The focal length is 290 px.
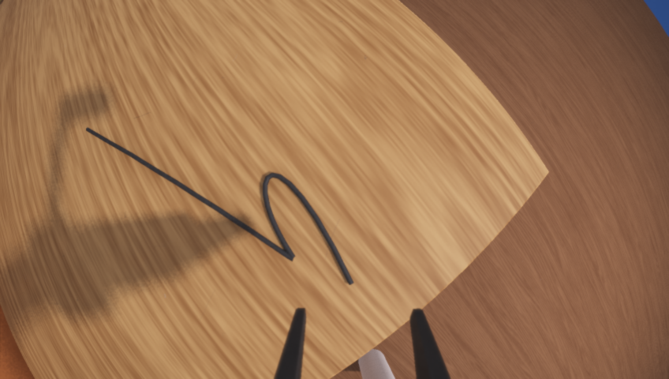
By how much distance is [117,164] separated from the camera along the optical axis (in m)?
0.207

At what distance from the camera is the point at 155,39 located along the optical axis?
22.6cm

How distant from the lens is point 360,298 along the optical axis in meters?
0.199

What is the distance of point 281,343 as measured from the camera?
192 mm

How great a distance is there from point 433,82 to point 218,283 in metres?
0.241

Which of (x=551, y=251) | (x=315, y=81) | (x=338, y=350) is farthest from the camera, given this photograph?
(x=551, y=251)

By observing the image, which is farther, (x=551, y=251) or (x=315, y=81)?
(x=551, y=251)

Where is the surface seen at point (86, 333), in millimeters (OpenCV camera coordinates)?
(-247, 143, 182)

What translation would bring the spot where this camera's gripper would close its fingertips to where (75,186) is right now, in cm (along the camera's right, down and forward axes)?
(-26.9, -5.5, 9.1)

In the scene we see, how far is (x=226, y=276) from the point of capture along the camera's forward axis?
0.198 metres

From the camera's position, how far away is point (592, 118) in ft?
3.333

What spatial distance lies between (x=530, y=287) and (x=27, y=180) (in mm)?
1390

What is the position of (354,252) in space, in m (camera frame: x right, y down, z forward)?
(0.015, 0.045, 0.204)

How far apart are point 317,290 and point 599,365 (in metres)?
1.770

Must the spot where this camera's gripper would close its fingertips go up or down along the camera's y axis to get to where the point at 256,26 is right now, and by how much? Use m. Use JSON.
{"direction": "up", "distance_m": 0.203}

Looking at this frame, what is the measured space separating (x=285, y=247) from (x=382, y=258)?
0.230 feet

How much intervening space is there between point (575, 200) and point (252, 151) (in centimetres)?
135.1

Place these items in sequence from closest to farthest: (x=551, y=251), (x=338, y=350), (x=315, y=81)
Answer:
1. (x=338, y=350)
2. (x=315, y=81)
3. (x=551, y=251)

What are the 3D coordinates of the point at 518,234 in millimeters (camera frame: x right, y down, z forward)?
(699, 172, 921)

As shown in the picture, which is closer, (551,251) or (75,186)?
(75,186)

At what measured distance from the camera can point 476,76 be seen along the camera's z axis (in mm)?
228

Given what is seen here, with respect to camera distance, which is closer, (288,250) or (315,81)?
(288,250)

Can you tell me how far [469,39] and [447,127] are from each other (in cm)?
113.0

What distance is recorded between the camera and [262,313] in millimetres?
195

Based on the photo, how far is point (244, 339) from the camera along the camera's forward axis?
0.627ft

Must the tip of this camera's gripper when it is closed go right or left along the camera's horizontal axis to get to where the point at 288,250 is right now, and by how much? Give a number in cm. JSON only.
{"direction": "left", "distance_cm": 4.3}

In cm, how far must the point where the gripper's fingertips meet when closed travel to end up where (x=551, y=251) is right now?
120.4
